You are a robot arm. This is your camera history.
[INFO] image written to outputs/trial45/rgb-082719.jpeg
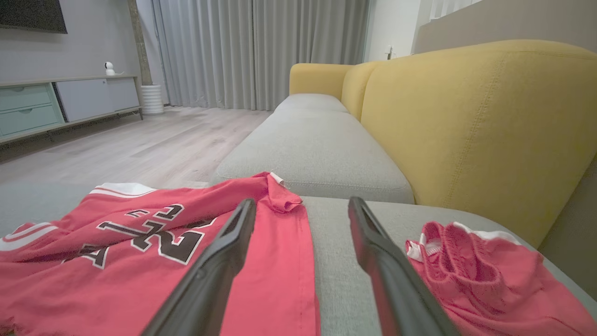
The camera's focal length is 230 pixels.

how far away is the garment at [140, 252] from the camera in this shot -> About 0.25m
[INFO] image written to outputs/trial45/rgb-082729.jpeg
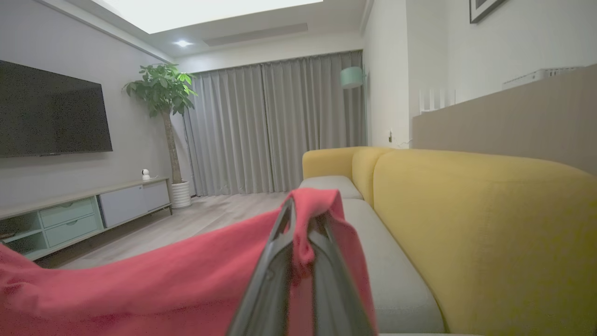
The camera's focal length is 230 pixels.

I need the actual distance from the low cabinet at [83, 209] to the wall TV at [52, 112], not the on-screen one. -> About 0.90m
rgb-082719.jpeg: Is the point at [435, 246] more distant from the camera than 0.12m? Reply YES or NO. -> YES
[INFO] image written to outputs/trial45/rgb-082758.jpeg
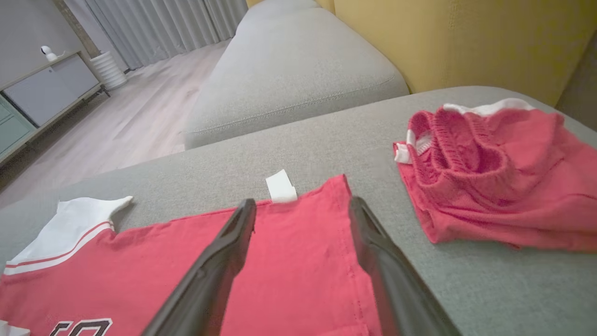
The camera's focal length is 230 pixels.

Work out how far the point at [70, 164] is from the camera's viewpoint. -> About 1.44m
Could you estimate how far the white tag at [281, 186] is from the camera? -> About 0.25m
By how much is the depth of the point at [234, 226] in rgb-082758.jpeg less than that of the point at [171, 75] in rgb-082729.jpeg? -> 2.93m
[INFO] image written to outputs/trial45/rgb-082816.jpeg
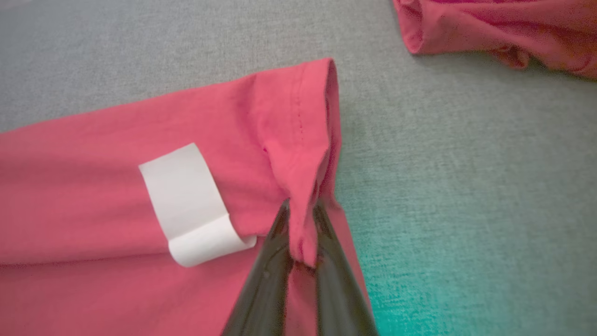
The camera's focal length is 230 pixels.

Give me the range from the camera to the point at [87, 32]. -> About 0.17m
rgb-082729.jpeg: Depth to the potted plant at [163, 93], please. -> About 2.97m
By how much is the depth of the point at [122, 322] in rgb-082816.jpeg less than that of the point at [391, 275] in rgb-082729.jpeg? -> 0.58m
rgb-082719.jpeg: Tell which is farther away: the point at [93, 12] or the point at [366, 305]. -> The point at [93, 12]
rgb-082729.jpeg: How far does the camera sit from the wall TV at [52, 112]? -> About 1.89m
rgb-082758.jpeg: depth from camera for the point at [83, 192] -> About 0.37m
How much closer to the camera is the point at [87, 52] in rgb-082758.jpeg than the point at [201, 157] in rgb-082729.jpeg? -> 1.46m
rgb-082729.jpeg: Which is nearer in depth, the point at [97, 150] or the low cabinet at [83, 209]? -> The low cabinet at [83, 209]
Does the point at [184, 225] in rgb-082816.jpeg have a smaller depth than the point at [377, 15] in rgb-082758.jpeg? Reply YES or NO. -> YES
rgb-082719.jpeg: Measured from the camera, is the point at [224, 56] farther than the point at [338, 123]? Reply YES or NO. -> YES
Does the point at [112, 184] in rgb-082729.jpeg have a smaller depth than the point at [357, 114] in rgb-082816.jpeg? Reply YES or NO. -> NO
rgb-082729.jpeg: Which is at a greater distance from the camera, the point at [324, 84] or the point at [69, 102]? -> The point at [324, 84]
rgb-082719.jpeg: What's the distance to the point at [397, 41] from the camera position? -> About 1.81m
